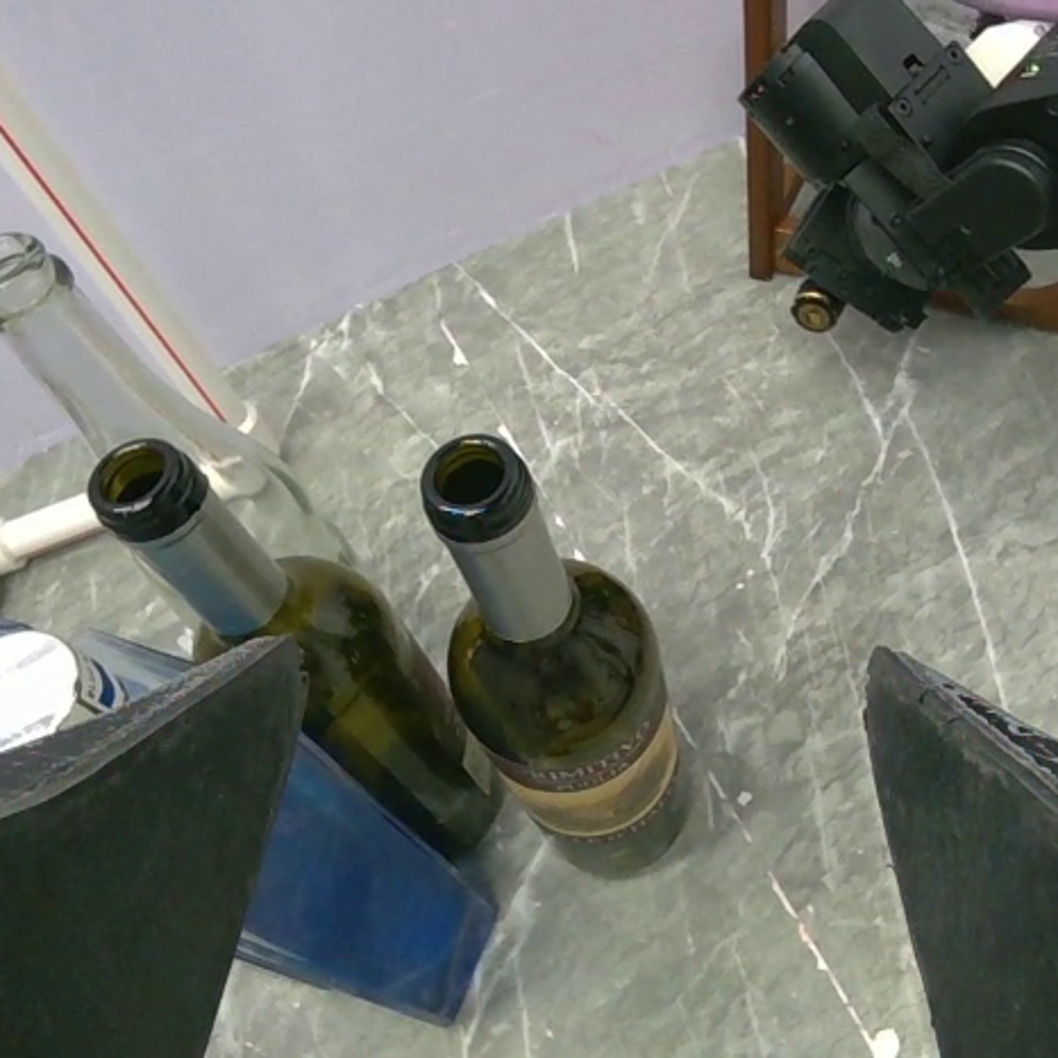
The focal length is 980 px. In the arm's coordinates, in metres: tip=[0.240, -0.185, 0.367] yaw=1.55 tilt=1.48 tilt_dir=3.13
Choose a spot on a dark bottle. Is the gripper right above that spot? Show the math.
Dark bottle: at (561, 693)
Where the gripper would land: (686, 1023)
Offset right in the image: about -0.031 m
Offset up in the image: about 0.072 m
Image right, in the arm's axes = (cos(yaw), sin(yaw)) = (cos(1.55), sin(1.55)) = (0.021, 1.000)
Image up, in the arm's axes = (-sin(yaw), cos(yaw)) = (-1.000, 0.021)
Move = offset right * image right + offset up * image up = -0.031 * (0.021, 1.000) + 0.072 * (-1.000, 0.021) = (-0.073, -0.029) m
Goal = tip + move = (0.240, -0.185) + (-0.073, -0.029) = (0.167, -0.214) m
Length of the move = sqrt((-0.073)^2 + (-0.029)^2) = 0.079 m
Lined up (within 0.02 m)? 0.079 >= 0.02, so no
